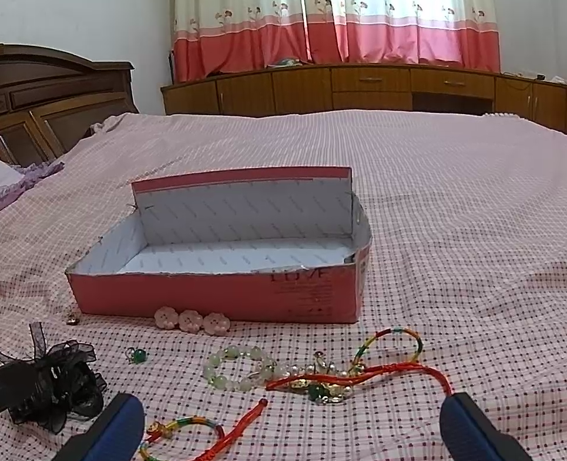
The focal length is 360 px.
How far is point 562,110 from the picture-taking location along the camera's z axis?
5.613ft

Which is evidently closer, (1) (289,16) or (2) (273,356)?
(2) (273,356)

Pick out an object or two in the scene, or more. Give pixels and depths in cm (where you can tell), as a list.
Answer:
- pale green bead bracelet (240, 368)
- rainbow cord bracelet (180, 442)
- open pink box (217, 296): 27.7 cm
- green bead ring (137, 354)
- black lace hair clip (63, 385)

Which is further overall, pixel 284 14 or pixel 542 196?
pixel 284 14

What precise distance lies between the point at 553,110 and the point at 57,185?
2.582 meters

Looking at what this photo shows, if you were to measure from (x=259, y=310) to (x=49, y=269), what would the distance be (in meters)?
0.310

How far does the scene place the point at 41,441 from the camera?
16.7 centimetres

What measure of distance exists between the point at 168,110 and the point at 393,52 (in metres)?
1.650

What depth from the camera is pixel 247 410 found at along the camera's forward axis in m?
0.197

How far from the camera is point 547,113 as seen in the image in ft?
5.935

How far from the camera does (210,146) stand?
987mm

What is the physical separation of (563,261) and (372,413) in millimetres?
256

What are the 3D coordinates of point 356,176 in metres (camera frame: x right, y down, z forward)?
(0.122, -0.092, 0.596)

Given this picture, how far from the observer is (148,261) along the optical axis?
0.411 meters

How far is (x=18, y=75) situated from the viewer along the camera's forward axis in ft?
3.343

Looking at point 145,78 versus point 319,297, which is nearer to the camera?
point 319,297

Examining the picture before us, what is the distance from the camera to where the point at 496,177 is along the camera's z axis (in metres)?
0.554

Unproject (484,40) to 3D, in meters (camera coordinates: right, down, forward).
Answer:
(1.422, -1.466, 2.082)
